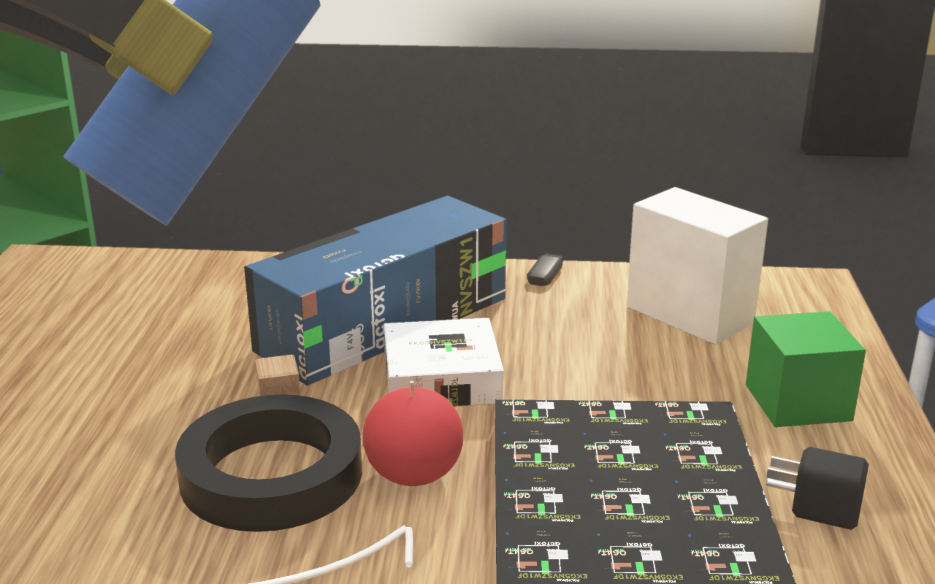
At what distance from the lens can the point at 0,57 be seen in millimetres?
1871

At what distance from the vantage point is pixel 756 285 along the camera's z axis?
0.878 meters

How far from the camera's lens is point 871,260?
10.345 ft

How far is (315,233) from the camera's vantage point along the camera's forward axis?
3.322m

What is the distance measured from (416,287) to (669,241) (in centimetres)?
19.4

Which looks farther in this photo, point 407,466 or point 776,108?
point 776,108

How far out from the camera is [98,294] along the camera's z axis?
94.2 cm

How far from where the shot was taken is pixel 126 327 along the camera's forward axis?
2.924ft

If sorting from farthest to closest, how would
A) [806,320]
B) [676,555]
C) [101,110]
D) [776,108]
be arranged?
[776,108] → [806,320] → [676,555] → [101,110]

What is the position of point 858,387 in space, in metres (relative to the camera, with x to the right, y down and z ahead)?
(0.258, 0.063, 0.760)

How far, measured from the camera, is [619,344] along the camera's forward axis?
0.868 metres

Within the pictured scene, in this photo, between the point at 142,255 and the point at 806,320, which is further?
the point at 142,255

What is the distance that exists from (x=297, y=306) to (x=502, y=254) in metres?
0.195

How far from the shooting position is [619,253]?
319.5 cm

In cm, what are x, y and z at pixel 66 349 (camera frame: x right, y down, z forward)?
(-29.9, 4.3, 86.0)

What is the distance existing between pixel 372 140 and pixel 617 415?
11.112 feet

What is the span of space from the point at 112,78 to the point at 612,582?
14.902ft
